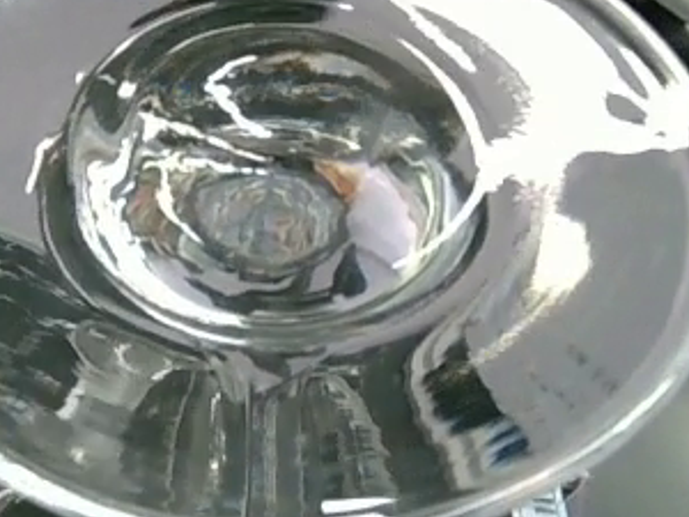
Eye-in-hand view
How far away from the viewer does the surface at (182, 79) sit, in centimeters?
The depth is 8.8 cm.
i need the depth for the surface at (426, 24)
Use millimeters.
That's 92 mm.
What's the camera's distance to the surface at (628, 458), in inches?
31.6 in from the camera.
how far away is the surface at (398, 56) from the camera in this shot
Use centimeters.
The depth is 9.0 cm.
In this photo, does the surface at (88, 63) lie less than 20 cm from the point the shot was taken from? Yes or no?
yes
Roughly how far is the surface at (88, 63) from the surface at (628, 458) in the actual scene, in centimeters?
approx 79.2 cm
